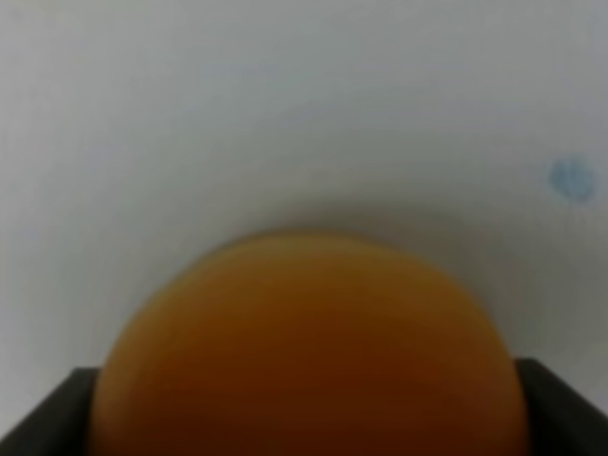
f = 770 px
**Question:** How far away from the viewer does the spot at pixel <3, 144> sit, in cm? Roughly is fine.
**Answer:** That's 13 centimeters.

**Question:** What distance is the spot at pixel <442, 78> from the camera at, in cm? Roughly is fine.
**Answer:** Estimated at 13 centimeters.

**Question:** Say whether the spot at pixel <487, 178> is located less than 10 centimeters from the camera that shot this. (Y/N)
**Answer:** N

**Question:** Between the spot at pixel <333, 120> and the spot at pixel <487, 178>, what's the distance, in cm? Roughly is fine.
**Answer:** I get 3 centimeters.

